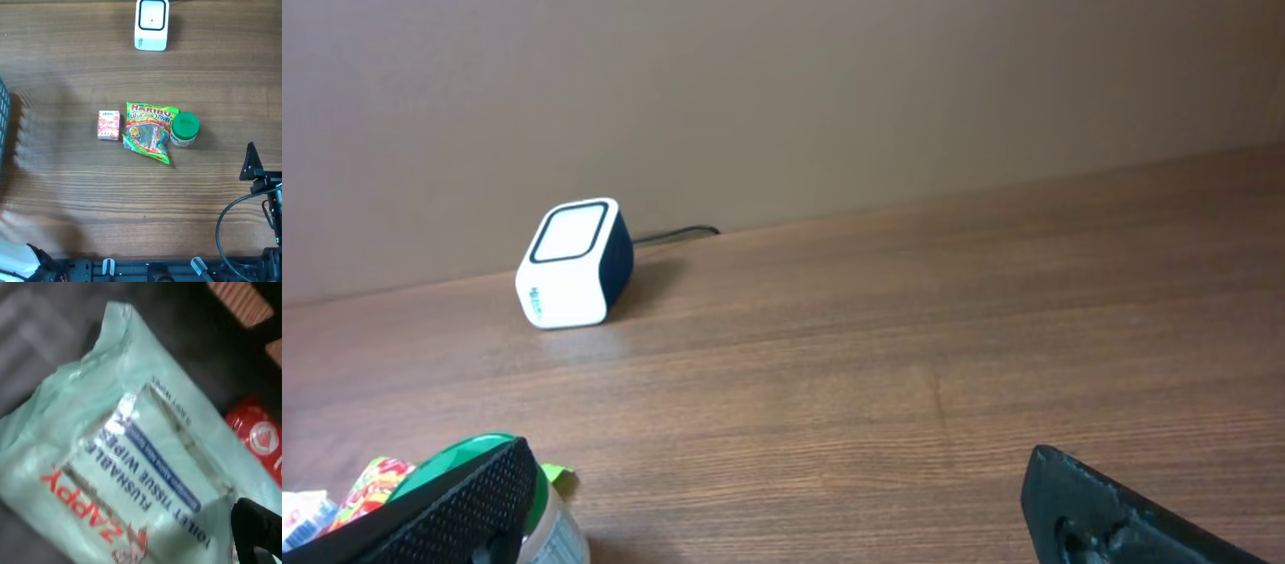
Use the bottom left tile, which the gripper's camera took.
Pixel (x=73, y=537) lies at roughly 3.4 inches from the camera.
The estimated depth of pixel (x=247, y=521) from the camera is 3.6 inches.
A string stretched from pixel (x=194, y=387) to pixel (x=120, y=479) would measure 1.8 inches.
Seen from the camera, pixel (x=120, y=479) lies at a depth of 3.6 inches.
